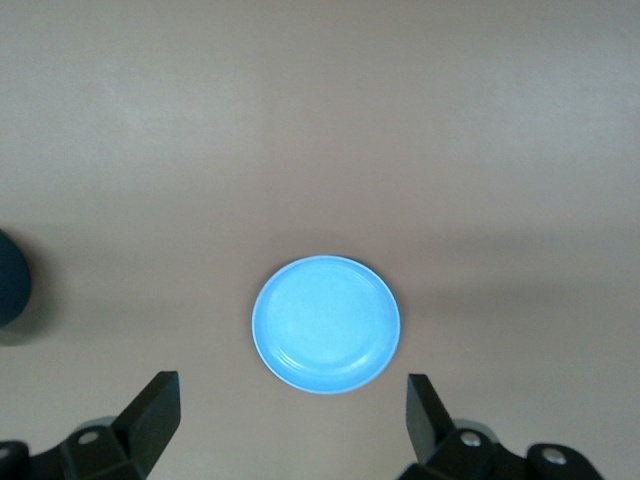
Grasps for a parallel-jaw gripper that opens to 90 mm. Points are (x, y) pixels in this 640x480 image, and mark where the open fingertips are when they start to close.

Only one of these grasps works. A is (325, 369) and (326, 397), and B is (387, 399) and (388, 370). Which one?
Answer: A

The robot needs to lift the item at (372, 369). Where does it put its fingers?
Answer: [[326, 363], [329, 402]]

